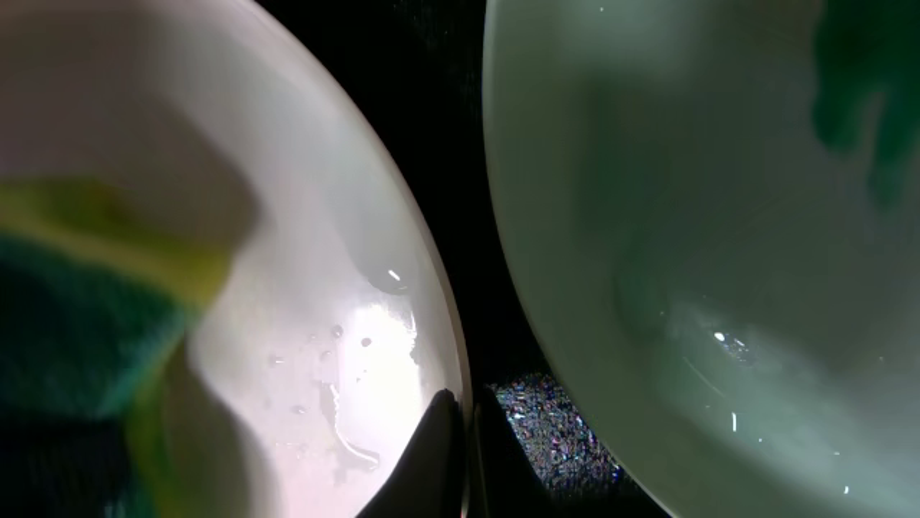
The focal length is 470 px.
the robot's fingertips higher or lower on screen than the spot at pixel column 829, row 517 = higher
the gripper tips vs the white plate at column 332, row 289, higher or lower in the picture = lower
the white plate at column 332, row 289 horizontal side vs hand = left
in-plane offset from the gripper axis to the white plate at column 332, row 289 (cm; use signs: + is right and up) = [-2.7, 2.2]
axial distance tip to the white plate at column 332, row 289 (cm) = 1.8
